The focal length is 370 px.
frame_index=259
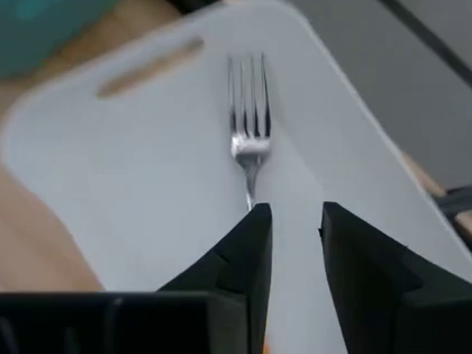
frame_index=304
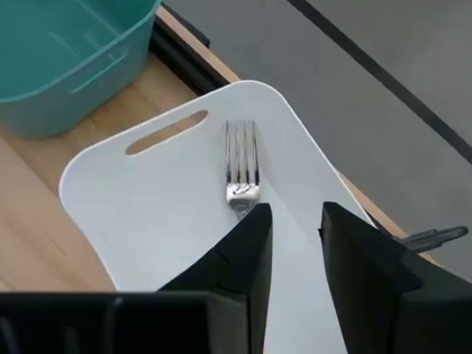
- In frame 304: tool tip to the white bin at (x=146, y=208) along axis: 129 mm.
